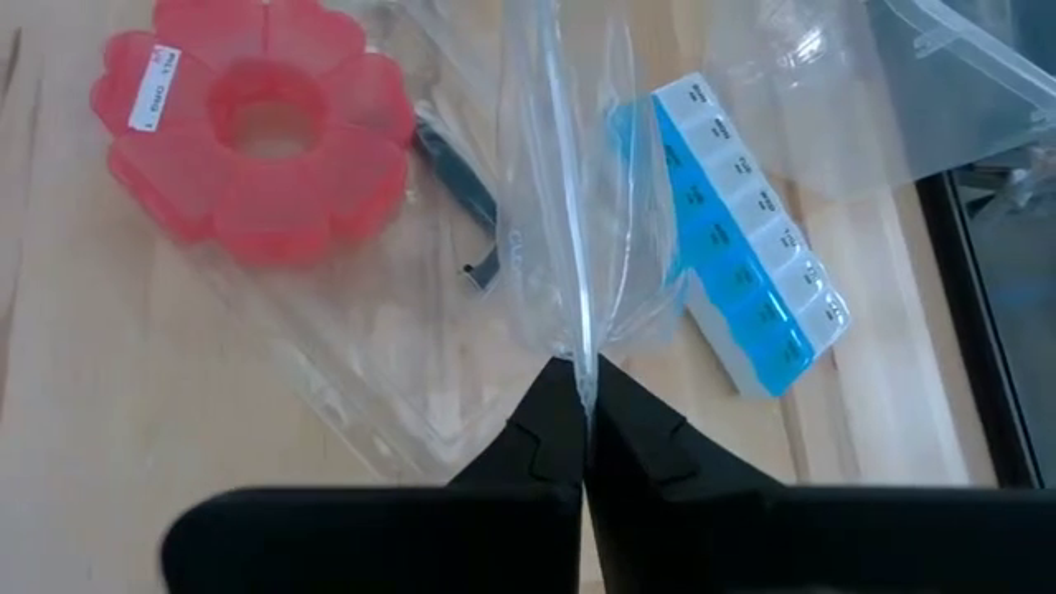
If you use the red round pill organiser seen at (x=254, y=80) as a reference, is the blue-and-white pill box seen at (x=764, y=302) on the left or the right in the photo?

right

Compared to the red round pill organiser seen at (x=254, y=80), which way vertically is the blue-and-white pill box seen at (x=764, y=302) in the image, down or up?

down

